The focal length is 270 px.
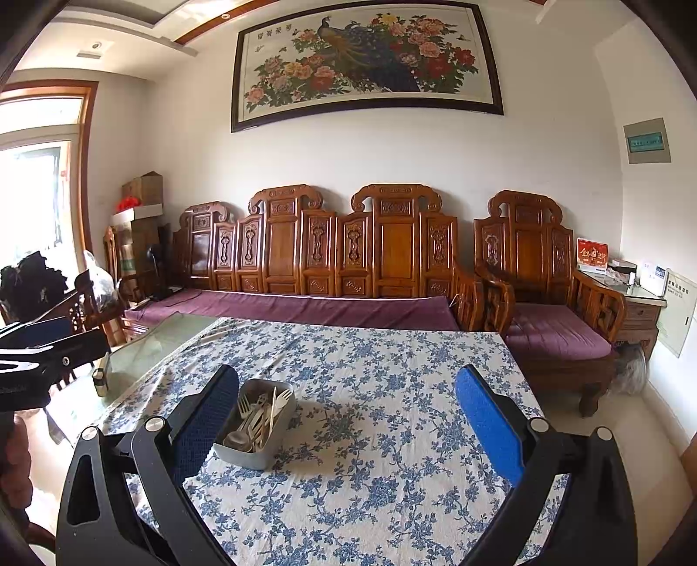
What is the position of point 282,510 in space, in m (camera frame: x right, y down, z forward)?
(-0.100, 0.337, 0.307)

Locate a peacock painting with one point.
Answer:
[366, 60]

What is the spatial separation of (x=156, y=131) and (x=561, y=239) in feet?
10.811

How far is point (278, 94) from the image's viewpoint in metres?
1.383

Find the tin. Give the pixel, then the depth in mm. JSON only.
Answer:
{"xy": [259, 456], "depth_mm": 372}

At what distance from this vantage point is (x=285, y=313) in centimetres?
132.1

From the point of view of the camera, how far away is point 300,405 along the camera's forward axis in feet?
1.826

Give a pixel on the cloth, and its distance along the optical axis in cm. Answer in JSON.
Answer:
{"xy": [391, 436], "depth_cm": 46.2}

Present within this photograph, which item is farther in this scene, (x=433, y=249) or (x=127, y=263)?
(x=127, y=263)

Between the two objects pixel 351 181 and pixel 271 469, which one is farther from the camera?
pixel 351 181

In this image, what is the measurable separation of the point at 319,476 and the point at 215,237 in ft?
5.876

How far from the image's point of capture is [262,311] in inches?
53.74

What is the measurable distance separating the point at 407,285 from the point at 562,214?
113.6cm

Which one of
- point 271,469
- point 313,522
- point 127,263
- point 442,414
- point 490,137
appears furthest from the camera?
point 127,263

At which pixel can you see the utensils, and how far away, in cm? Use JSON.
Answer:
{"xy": [260, 413], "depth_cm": 49.6}

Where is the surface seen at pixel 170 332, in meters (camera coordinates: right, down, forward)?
(-0.701, 0.154, 0.890)

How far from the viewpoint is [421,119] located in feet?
4.237

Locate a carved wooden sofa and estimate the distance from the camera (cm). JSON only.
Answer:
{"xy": [348, 261], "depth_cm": 154.1}

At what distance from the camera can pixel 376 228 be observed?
4.886ft

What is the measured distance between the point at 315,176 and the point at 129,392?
1481mm

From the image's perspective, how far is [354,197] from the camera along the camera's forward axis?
148.6 centimetres

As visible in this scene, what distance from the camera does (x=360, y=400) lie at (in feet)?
1.876
